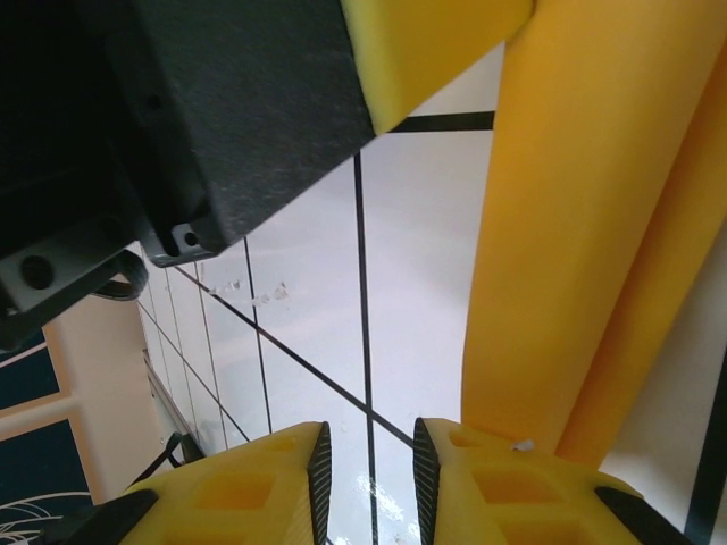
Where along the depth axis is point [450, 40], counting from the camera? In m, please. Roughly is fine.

Close to 0.07 metres.

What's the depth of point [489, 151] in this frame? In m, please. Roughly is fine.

Roughly 0.10 metres.

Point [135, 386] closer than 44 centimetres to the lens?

No.

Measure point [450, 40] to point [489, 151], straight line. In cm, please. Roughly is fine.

3 centimetres or so.

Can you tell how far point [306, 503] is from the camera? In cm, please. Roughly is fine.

7 centimetres from the camera.

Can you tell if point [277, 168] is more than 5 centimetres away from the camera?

Yes.

